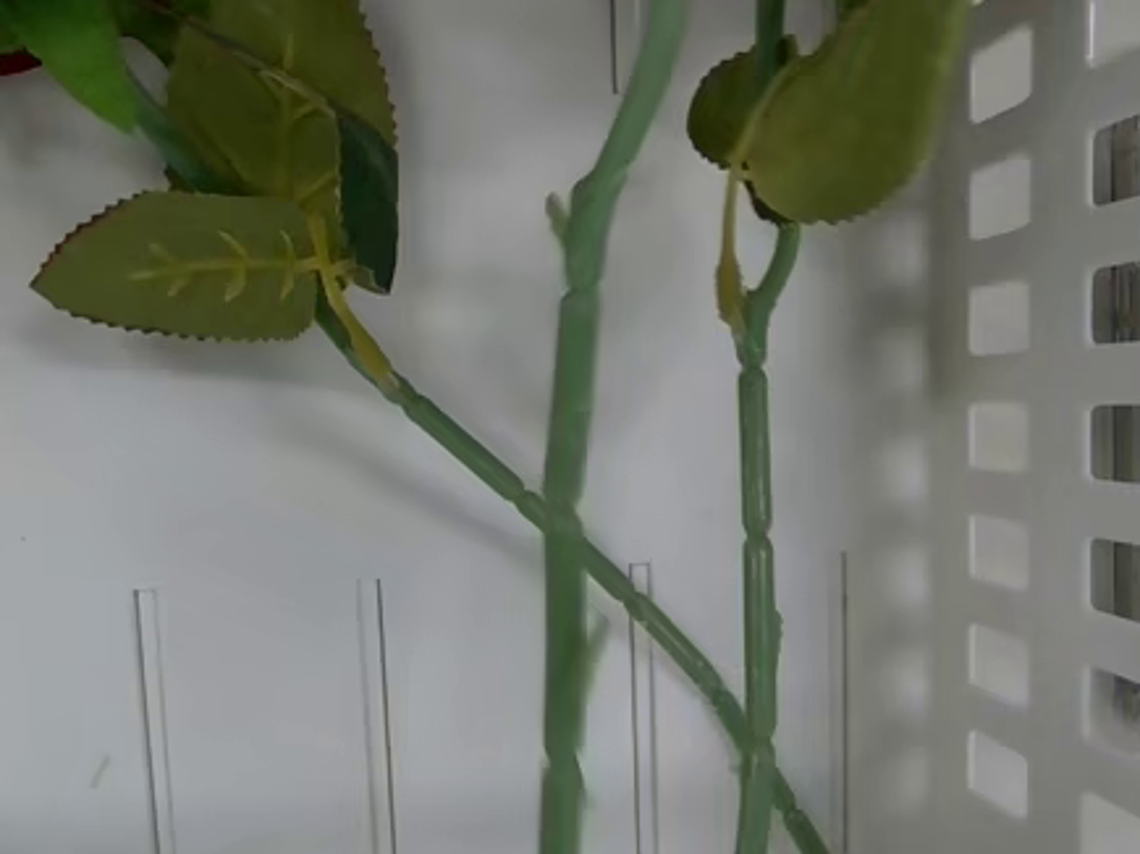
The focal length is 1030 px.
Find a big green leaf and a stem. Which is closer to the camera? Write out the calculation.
Big green leaf: at (184, 265), depth ≈ 18.4 cm
Stem: at (761, 632), depth ≈ 24.0 cm
Comparison: 18.4 < 24.0
Closer to the camera: big green leaf
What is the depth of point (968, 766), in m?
0.235
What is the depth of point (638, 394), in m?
0.231
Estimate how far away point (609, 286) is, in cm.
22.8
